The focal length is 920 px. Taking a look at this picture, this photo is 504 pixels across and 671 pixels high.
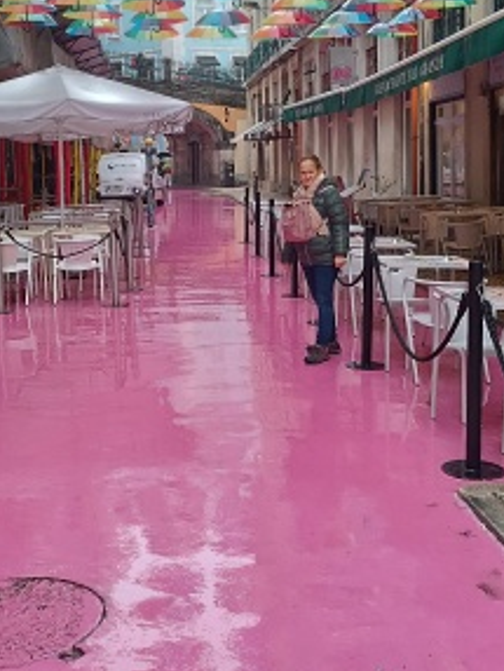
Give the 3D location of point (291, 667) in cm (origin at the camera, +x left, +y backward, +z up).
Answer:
(-14, -340, -116)

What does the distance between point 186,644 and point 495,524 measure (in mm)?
1773

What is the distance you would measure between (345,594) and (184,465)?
1853 millimetres

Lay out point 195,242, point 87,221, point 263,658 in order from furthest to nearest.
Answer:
point 195,242 > point 87,221 > point 263,658

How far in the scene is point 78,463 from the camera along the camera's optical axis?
5.64 m

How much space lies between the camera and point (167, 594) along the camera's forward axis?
3.95 m

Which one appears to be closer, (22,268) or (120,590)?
(120,590)

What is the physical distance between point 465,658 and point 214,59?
63272 millimetres

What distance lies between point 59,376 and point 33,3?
13196mm

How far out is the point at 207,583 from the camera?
4.07 meters

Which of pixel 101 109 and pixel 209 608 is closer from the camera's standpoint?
pixel 209 608

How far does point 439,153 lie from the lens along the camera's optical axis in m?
21.7

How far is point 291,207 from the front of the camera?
843 centimetres

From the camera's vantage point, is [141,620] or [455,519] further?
[455,519]

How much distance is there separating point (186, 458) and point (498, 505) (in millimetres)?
1876

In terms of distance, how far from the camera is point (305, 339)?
9505 mm

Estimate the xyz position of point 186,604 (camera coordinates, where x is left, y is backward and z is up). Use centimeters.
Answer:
(27, -387, -108)

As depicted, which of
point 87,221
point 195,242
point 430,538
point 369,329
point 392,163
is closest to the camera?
point 430,538

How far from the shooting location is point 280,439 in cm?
612

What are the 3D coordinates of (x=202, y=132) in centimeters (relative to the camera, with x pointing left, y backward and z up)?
(337, -6164, 1389)

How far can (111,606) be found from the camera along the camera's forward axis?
3.85 meters

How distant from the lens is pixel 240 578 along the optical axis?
13.5 feet

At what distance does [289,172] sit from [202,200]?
4279 millimetres
